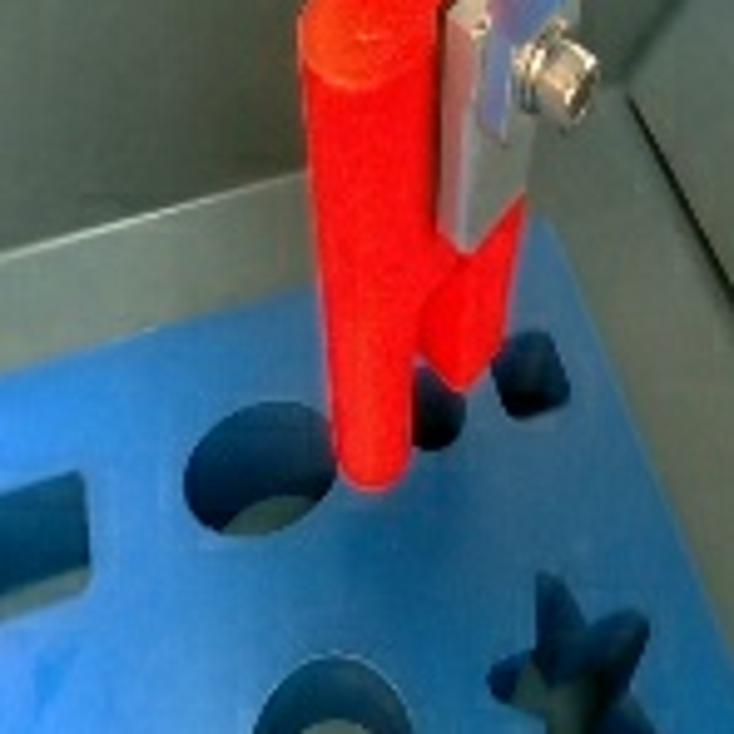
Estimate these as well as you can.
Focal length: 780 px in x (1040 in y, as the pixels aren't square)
Work out how far point (220, 478) is from point (285, 458). Answer in cm. No need to be exact. Just the number.

2

Work out how far point (493, 101) is from point (96, 691). Answer in cm. No need to be exact. Just the number.

15

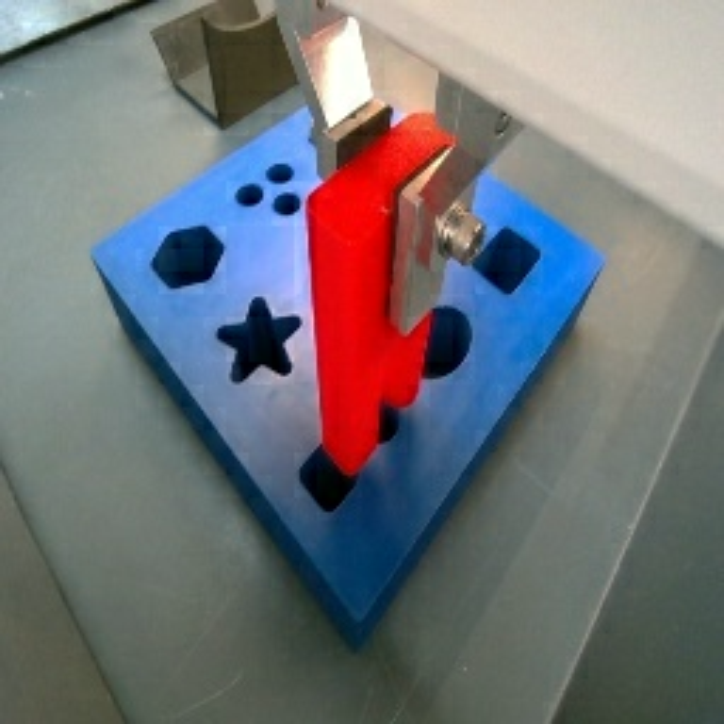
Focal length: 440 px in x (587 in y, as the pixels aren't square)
Work out how far point (615, 660) is from point (434, 682). Answer in cm. No need to be exact. Just the number.

8

Work out how far point (487, 620) is from point (660, 386). Answer in cm. No need to be exact. Just the number.

18

